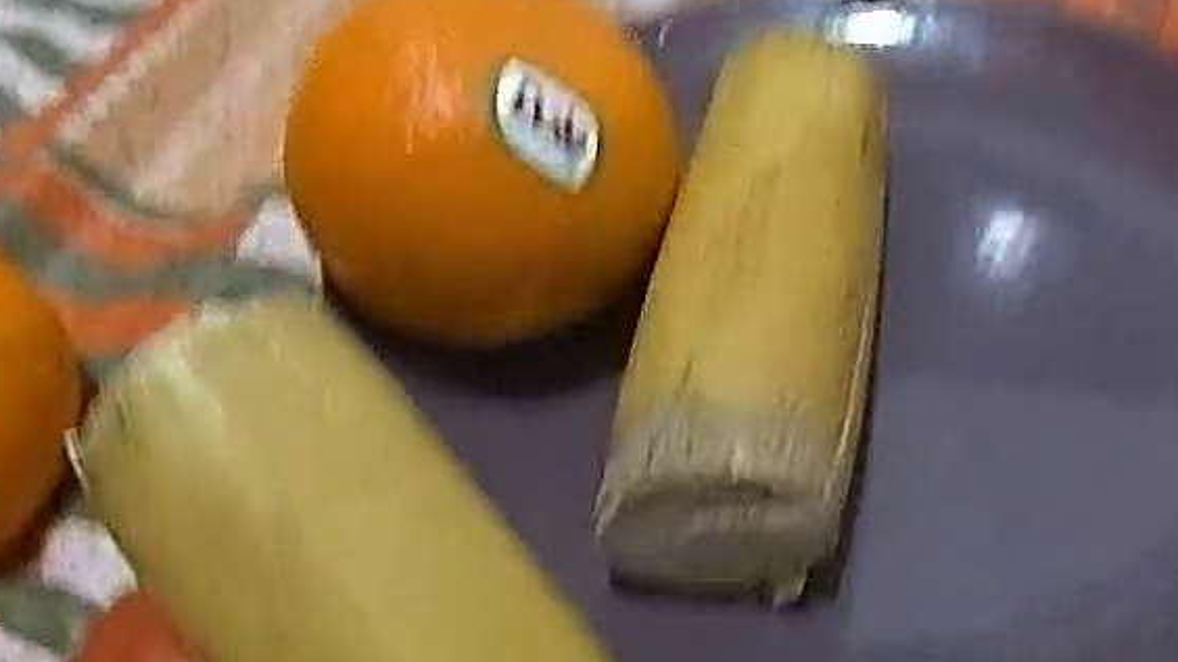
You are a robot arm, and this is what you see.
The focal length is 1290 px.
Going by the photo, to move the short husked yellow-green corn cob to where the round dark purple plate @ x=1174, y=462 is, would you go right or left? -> Right
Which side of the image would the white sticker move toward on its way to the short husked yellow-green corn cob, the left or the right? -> Right
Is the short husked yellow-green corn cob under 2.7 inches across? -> Yes
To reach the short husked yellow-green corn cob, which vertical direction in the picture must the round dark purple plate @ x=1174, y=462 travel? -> Up
